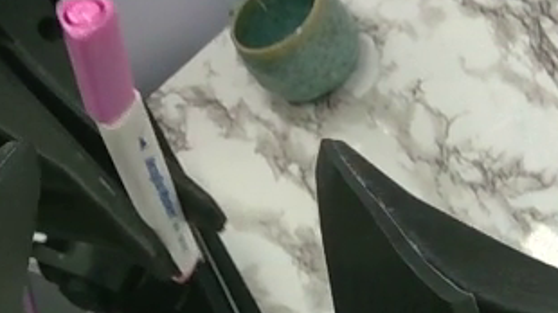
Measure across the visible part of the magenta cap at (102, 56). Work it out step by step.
Physical size ~ 1.2 cm
Edges: (73, 64), (125, 50)
Size in the image = sqrt((125 - 73)**2 + (64 - 50)**2) = 54 px
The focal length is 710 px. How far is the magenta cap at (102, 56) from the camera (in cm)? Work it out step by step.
Depth = focal length * physical size / size in the image = 710 * 1.2 / 54 = 15.8 cm
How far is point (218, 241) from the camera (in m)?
0.62
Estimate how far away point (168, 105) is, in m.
0.78
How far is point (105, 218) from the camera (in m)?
0.21
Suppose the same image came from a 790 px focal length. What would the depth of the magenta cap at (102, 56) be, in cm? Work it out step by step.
Depth = focal length * physical size / size in the image = 790 * 1.2 / 54 = 17.6 cm
